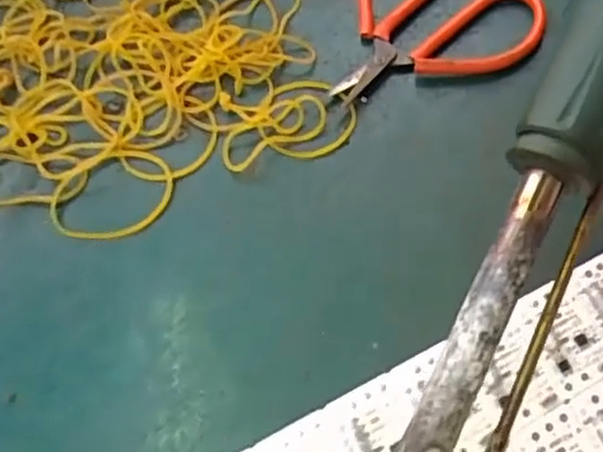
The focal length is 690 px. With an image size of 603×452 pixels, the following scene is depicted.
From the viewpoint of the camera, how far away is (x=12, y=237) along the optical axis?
306mm

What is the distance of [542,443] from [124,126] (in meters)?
0.21

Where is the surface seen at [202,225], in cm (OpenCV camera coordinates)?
(-3.7, -0.2, 29.6)

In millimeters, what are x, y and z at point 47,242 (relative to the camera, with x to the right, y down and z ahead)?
(-94, 4, 303)

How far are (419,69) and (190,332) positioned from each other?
146 mm

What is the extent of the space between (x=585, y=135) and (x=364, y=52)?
167 millimetres

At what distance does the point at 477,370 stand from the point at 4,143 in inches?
9.15

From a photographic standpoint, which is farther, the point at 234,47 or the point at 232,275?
the point at 234,47

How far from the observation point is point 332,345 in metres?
0.27

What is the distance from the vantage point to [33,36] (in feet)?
1.14

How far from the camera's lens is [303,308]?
276mm

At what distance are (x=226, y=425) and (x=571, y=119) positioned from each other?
0.16 m

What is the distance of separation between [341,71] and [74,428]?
0.17 m

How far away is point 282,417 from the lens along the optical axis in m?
0.26

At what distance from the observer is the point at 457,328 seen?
0.585 ft

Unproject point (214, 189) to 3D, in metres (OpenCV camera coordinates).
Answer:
(-0.033, -0.017, 0.302)

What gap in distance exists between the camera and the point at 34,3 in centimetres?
35.9

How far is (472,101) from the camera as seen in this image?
0.30 meters

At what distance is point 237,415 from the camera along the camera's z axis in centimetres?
26.3
